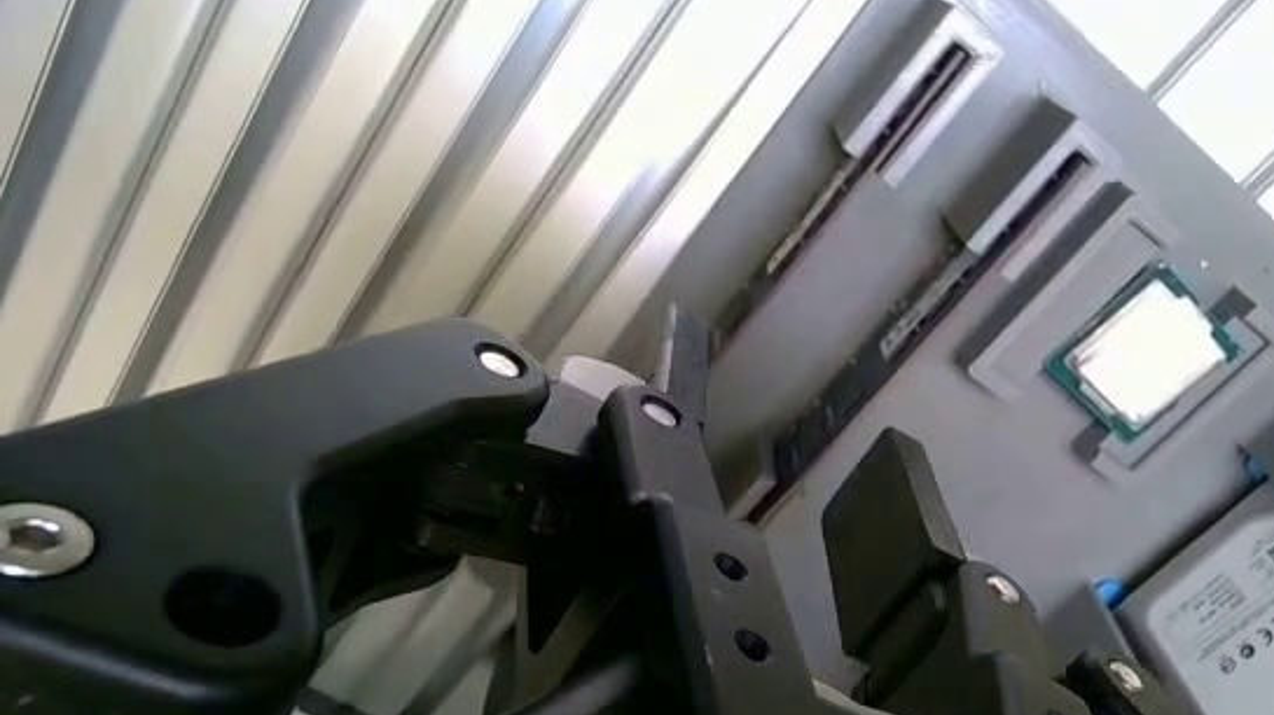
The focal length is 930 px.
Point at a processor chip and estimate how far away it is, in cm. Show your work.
Pixel: (1151, 344)
Endpoints: (1085, 407), (1199, 306)
Apparent span = √((1199 - 1085)² + (407 - 306)²) = 152 px
Actual span ≈ 3.6 cm
Depth = focal length × actual span / apparent span = 930 × 3.6 / 152 = 22.0 cm
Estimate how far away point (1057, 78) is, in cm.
20.9
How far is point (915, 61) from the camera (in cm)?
18.5
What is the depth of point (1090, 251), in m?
0.22
